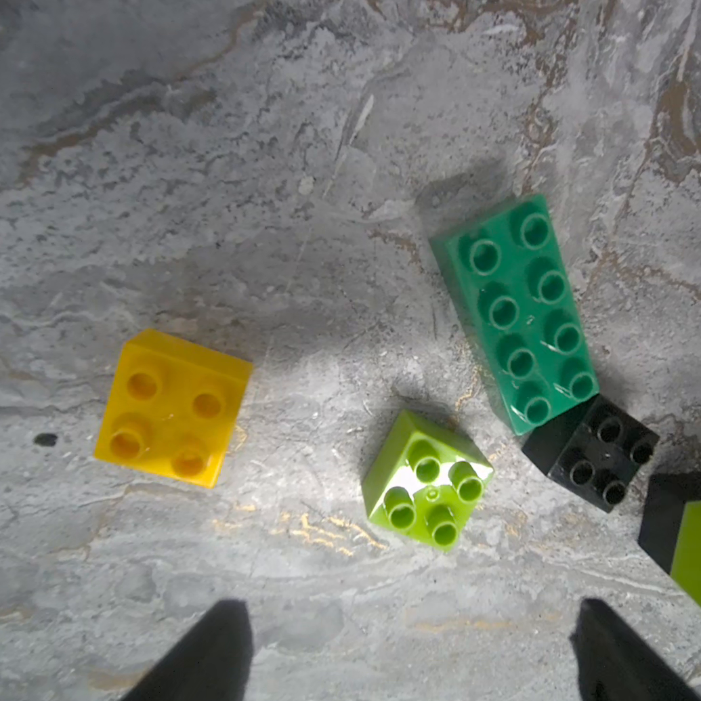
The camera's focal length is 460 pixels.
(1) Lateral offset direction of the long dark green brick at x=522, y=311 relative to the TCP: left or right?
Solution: Right!
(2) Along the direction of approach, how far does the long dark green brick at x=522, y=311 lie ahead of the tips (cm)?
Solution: It's 6.9 cm.
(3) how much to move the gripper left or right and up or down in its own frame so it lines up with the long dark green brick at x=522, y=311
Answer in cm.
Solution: You'd move 3.3 cm to the right and 4.1 cm up.
